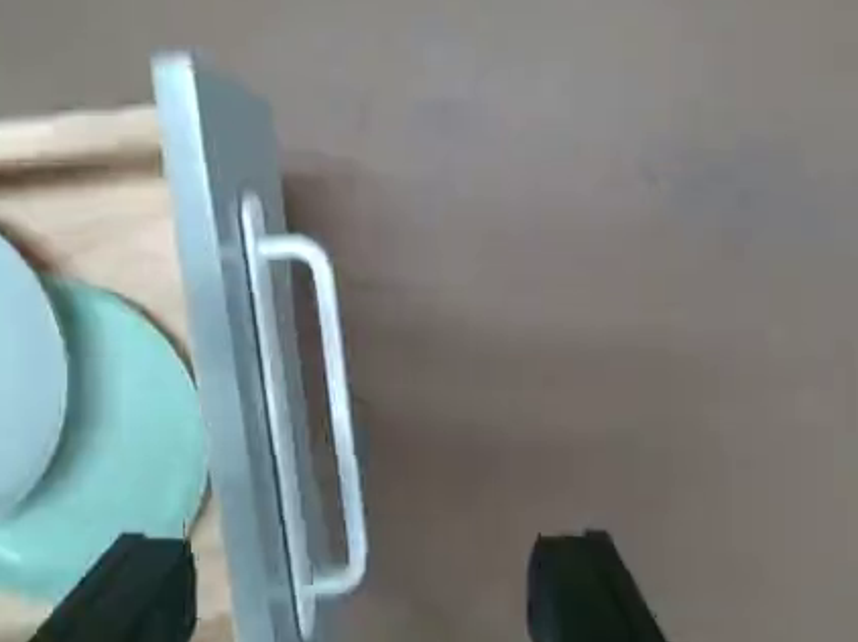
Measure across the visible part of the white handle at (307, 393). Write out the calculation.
Actual size ≈ 16.7 cm
Endpoints: (285, 234), (335, 596)
Size in pixels = √((335 - 285)² + (596 - 234)²) = 365 px
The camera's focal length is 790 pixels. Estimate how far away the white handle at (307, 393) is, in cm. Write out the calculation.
Depth = focal length × actual size / size in pixels = 790 × 16.7 / 365 = 36.1 cm
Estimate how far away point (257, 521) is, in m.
0.321
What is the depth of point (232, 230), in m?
0.325
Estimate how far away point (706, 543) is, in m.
0.625
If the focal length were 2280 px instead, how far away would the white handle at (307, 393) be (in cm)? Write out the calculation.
Depth = focal length × actual size / size in pixels = 2280 × 16.7 / 365 = 104.3 cm
